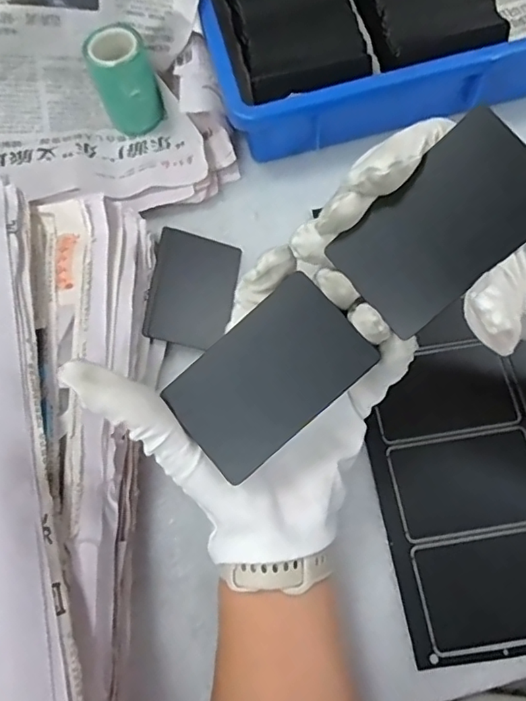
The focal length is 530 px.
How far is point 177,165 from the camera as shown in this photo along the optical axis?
40.7 cm

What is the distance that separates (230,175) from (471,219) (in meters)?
0.24

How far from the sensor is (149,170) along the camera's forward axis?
405mm

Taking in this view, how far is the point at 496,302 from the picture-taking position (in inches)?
7.23

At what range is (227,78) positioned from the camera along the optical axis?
379mm

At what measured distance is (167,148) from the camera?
416 millimetres

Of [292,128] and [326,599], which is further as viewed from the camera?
[292,128]

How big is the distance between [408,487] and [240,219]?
0.23m

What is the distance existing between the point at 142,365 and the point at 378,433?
0.16 meters

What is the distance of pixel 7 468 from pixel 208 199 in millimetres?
241

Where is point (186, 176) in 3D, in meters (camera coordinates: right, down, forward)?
(-0.058, -0.132, 0.401)

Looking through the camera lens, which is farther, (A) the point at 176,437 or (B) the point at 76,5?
(B) the point at 76,5

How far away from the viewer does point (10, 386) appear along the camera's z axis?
0.28 metres

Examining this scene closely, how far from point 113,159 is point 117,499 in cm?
26.3

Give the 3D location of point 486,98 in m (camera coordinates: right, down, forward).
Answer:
(0.170, -0.192, 0.403)

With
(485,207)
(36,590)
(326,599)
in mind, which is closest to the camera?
(485,207)

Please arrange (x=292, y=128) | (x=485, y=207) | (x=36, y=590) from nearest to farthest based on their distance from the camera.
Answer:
(x=485, y=207) < (x=36, y=590) < (x=292, y=128)

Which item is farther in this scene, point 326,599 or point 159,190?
point 159,190

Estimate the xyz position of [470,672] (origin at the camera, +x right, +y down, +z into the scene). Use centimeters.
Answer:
(11.3, 17.5, 28.7)

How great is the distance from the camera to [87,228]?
345 mm

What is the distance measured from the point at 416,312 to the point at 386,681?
205 mm

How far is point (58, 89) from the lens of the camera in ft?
1.39

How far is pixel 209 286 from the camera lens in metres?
0.38
